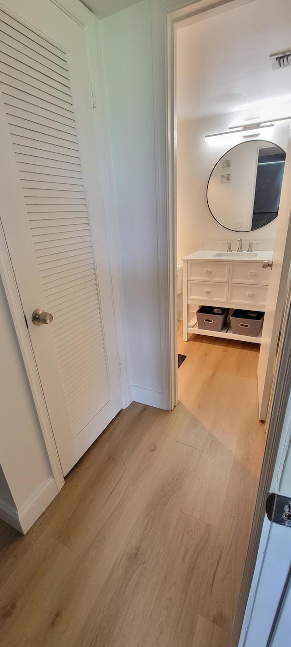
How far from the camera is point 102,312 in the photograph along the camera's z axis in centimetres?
147

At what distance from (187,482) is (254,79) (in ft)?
8.28

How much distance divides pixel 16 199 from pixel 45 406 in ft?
2.73

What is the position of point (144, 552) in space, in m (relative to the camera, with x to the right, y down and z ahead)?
(0.00, 0.92, 1.06)

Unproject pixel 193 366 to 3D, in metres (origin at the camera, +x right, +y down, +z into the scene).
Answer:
(0.42, 0.37, 2.28)

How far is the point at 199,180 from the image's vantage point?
8.75ft

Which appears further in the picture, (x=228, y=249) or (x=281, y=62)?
(x=228, y=249)

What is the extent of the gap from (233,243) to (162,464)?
85.0 inches

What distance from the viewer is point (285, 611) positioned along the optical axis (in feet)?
1.51

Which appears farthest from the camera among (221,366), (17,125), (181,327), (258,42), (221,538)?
(181,327)

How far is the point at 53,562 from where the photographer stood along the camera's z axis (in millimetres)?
1051

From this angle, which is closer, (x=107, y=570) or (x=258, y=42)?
(x=107, y=570)

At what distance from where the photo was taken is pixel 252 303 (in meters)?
2.30

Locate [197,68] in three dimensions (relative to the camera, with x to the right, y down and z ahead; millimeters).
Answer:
(314, -1556, 1604)

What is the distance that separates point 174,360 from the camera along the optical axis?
5.46ft

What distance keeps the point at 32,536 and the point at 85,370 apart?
74cm

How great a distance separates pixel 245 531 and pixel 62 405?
0.96 m

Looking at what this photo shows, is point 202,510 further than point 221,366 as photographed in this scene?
No

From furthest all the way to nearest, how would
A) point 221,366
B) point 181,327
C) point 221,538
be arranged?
1. point 181,327
2. point 221,366
3. point 221,538

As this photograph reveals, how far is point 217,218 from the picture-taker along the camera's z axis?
267 cm

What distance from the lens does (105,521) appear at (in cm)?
118

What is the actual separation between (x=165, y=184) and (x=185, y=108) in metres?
1.48

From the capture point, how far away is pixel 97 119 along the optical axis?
127 centimetres
